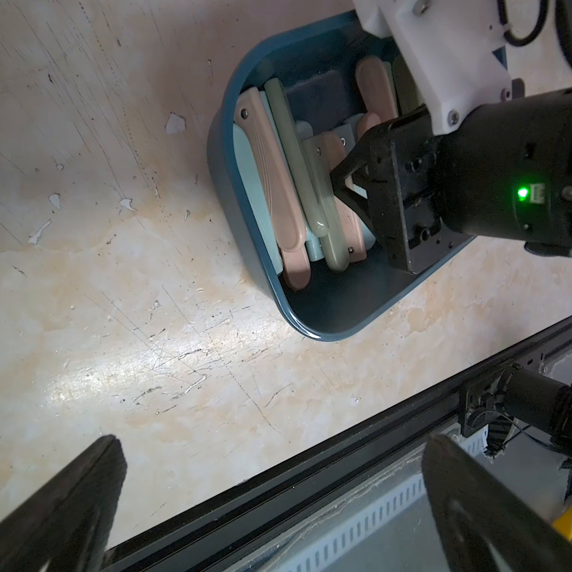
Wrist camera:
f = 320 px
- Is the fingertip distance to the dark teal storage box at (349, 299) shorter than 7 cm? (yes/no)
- No.
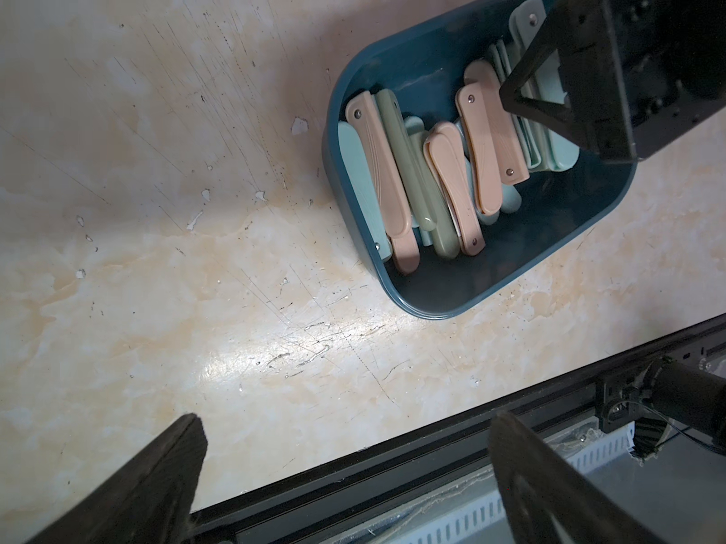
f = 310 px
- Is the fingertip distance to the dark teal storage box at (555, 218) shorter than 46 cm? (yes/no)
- Yes.
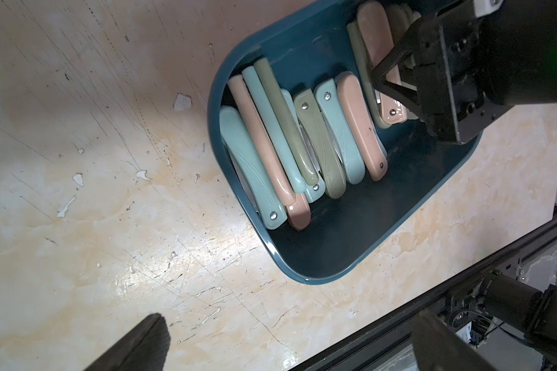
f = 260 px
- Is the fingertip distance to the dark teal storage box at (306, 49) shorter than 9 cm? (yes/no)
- No.
